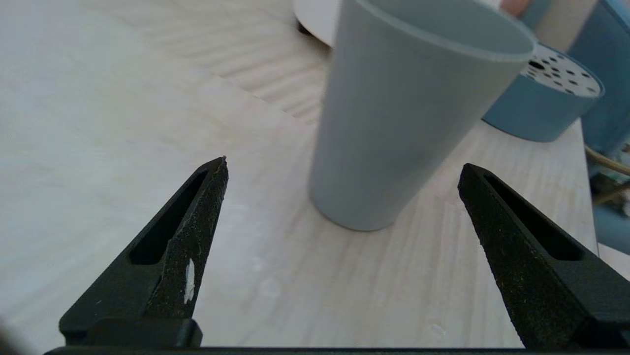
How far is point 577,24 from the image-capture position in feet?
3.318

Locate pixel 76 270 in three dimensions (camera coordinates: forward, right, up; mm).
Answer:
(155, -117, -44)

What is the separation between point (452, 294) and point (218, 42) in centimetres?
30.8

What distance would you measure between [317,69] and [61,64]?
0.219 m

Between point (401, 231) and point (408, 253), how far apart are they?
15 millimetres

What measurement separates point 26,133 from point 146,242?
0.614 feet

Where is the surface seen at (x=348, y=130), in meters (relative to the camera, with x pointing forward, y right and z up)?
(0.155, 0.016, 0.024)

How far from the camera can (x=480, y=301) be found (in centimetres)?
18.4

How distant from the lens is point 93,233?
0.169 m

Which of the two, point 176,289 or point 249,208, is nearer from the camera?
point 176,289

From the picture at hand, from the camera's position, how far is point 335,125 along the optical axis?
0.161m

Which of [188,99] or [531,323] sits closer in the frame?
[531,323]

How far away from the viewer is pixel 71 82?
0.800 ft

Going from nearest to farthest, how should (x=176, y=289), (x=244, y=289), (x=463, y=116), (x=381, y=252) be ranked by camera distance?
1. (x=176, y=289)
2. (x=463, y=116)
3. (x=244, y=289)
4. (x=381, y=252)

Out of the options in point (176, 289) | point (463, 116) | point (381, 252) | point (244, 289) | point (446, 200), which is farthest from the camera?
point (446, 200)

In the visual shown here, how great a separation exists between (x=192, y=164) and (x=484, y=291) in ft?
0.655

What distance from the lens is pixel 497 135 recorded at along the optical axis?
312 mm

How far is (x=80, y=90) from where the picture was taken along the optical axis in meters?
0.239

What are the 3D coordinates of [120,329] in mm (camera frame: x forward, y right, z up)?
(62, -38, -29)

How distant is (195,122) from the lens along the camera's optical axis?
0.241 meters

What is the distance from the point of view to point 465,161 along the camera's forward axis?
0.895 feet

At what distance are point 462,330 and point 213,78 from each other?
0.265 m
